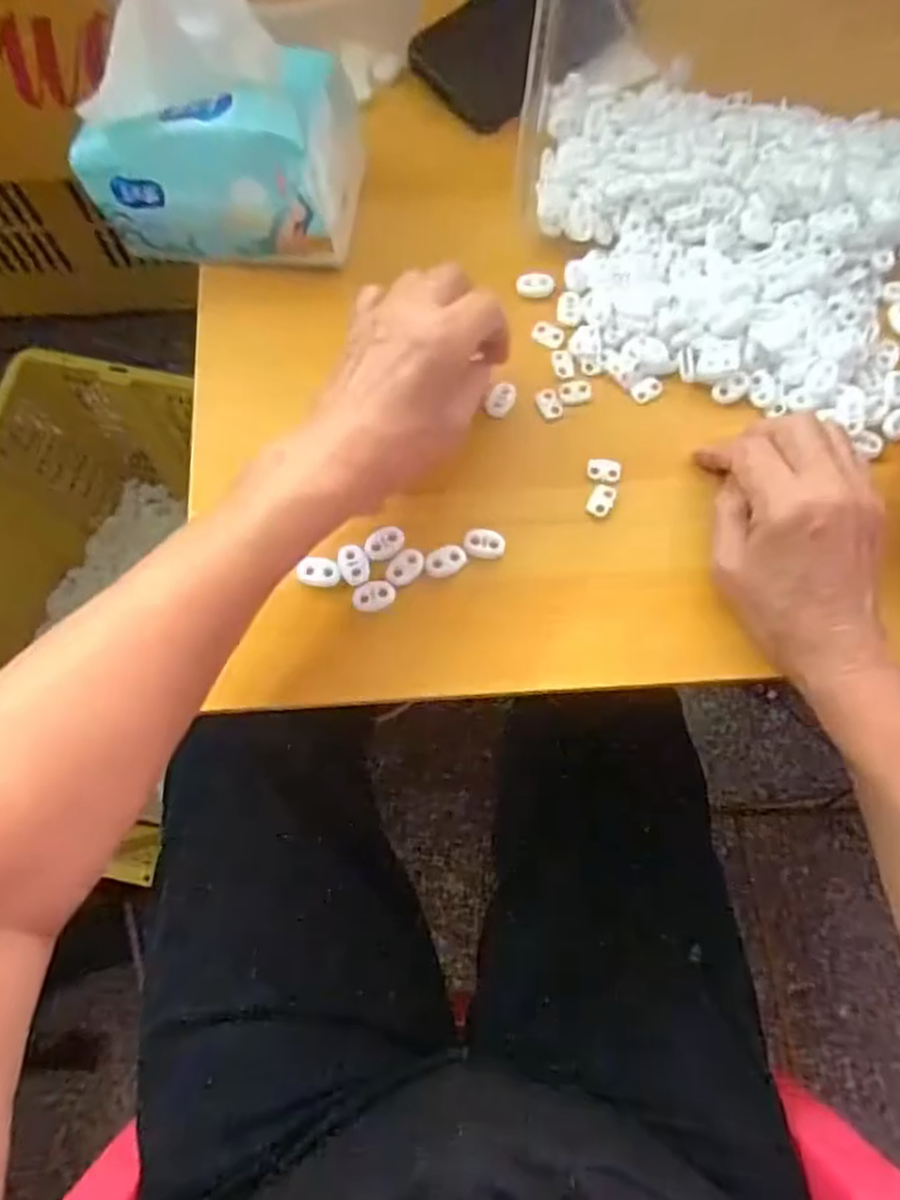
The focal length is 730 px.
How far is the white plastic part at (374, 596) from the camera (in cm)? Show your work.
Edge pixels: (351, 596), (396, 596)
Physical span: about 2.4 cm
Span in pixels = 396 - 351 = 45 px
Depth = focal length * physical span / span in pixels = 730 * 2.4 / 45 = 38.9 cm
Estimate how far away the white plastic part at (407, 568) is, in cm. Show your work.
Edge pixels: (421, 552), (390, 583)
Physical span: about 2.4 cm
Span in pixels = sqrt((421 - 390)^2 + (583 - 552)^2) = 44 px
Depth = focal length * physical span / span in pixels = 730 * 2.4 / 44 = 39.8 cm
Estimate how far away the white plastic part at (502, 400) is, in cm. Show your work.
Edge pixels: (500, 382), (500, 419)
Physical span: about 2.2 cm
Span in pixels = 419 - 382 = 37 px
Depth = focal length * physical span / span in pixels = 730 * 2.2 / 37 = 43.4 cm
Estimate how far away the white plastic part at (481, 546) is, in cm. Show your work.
Edge pixels: (462, 544), (505, 544)
Physical span: about 2.3 cm
Span in pixels = 505 - 462 = 43 px
Depth = focal length * physical span / span in pixels = 730 * 2.3 / 43 = 39.0 cm
